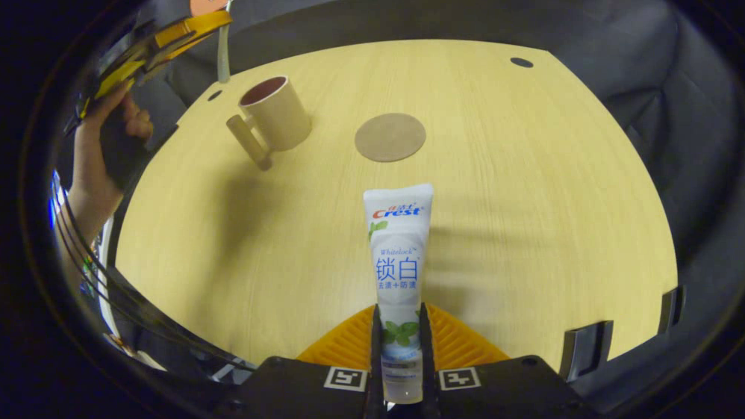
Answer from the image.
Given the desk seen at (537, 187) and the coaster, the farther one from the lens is the coaster.
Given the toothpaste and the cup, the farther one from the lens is the cup.
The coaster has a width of 9 cm.
